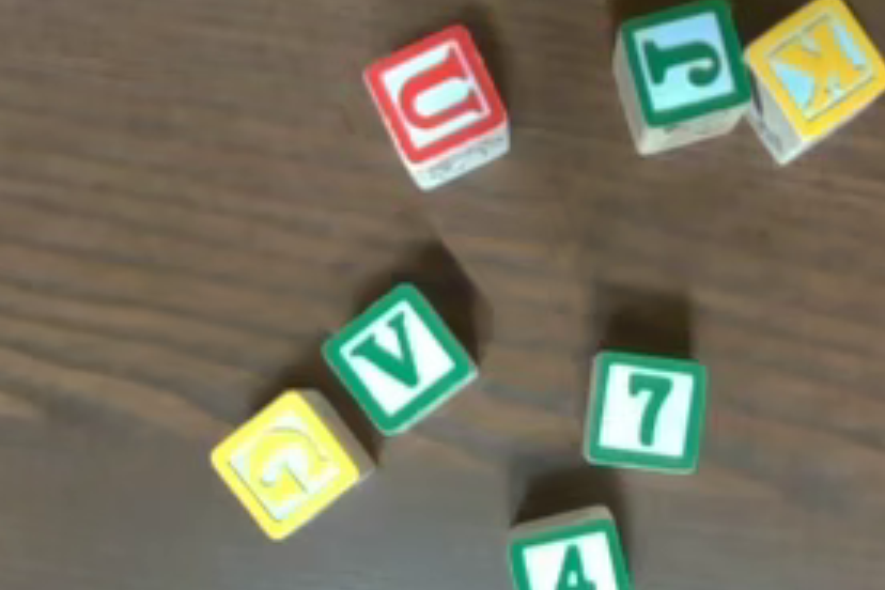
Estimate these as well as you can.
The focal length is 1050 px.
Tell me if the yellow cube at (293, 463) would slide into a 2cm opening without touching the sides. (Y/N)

N

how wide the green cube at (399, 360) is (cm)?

3.1cm

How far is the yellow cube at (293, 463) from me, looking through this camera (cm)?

28.0cm

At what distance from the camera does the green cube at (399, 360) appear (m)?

0.279m

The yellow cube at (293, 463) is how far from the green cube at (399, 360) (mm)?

40mm

